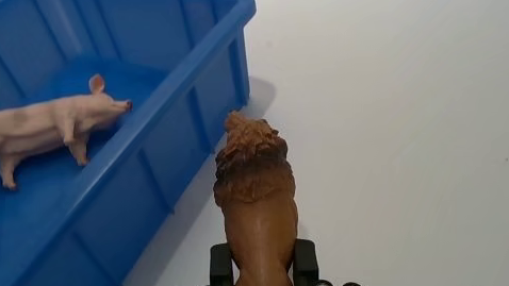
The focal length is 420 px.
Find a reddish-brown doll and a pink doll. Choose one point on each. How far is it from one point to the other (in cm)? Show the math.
Reddish-brown doll: at (255, 202), depth ≈ 16.4 cm
Pink doll: at (45, 124), depth ≈ 25.3 cm
Gap across the image ≈ 13.1 cm
Depth gap = 25.3 − 16.4 = 8.9 cm
Total distance = √(gap across the image² + depth gap²) = √(13.1² + 8.9²) = 15.8 cm
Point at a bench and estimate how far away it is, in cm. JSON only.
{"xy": [423, 86], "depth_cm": 28.7}
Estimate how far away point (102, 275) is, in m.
0.189
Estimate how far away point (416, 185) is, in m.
0.233
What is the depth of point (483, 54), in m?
0.303
